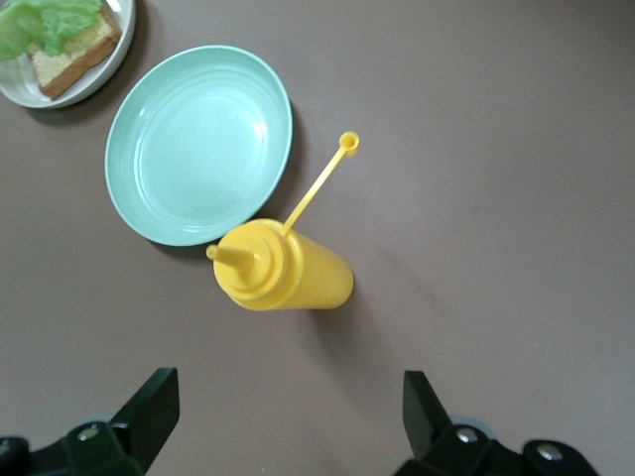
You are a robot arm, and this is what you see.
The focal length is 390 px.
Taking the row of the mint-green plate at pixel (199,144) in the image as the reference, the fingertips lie below it.
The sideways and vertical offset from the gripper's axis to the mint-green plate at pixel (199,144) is 11 centimeters left and 13 centimeters up.
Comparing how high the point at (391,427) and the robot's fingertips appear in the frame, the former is lower.
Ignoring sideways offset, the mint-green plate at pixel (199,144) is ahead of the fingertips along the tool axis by 23 centimeters.
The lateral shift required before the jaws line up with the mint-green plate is 11 centimeters left.
